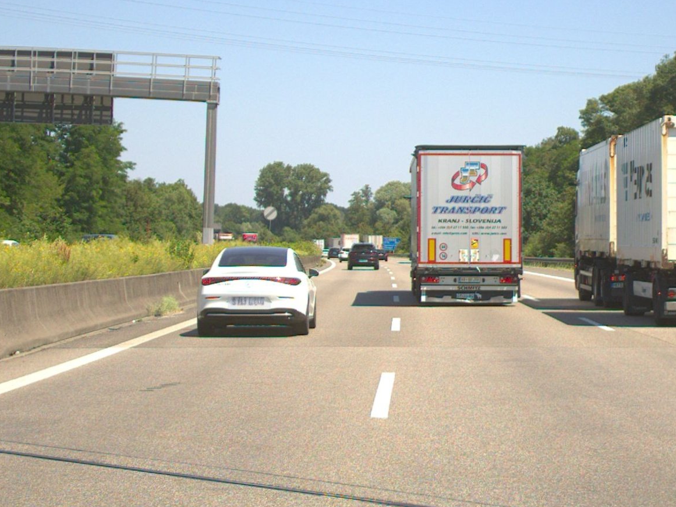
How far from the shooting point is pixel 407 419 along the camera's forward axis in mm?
16505

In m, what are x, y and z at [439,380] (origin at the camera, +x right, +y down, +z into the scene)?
(1.08, 1.35, 21.26)

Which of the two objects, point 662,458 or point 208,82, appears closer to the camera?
point 662,458

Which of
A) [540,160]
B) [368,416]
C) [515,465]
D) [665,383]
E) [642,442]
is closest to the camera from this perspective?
[515,465]

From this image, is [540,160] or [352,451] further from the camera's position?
[540,160]

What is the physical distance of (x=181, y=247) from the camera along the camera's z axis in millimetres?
51287

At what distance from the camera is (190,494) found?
1183cm

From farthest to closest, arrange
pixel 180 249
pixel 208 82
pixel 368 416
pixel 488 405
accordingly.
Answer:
pixel 208 82
pixel 180 249
pixel 488 405
pixel 368 416

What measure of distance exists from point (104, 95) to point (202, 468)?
6454 cm

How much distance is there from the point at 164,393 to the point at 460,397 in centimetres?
289

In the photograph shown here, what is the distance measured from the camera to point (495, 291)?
154 ft

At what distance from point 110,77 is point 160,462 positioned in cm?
6276

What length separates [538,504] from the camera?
11.4 meters

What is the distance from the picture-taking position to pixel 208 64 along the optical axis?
76008mm

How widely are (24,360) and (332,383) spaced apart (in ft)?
19.5

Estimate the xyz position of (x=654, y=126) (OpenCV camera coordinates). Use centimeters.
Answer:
(629, -251, 3942)

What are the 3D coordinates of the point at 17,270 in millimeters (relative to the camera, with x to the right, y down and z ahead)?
(-4657, 247, 29166)

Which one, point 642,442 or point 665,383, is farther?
point 665,383

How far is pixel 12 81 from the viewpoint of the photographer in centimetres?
7554

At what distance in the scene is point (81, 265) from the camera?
34.1 m

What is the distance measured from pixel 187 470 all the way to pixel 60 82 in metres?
63.7

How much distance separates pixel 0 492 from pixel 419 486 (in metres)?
2.52

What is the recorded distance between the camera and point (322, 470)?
42.8ft
